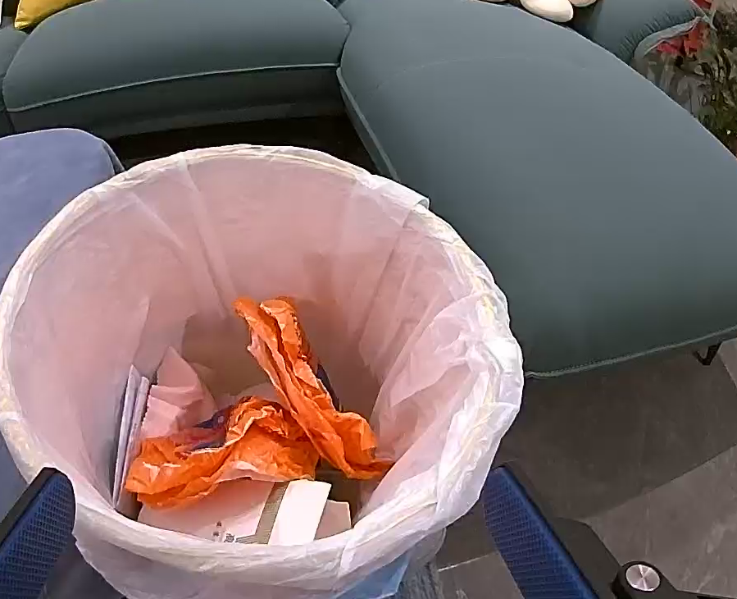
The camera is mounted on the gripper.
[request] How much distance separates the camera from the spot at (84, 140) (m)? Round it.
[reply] 0.46m.
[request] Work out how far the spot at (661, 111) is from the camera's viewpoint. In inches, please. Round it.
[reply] 33in.
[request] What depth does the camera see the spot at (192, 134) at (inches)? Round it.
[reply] 46in.
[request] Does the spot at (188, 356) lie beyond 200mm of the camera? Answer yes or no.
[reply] Yes.
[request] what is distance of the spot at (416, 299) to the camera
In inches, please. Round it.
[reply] 12in.
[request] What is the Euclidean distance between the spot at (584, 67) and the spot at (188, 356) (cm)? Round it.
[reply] 93cm.
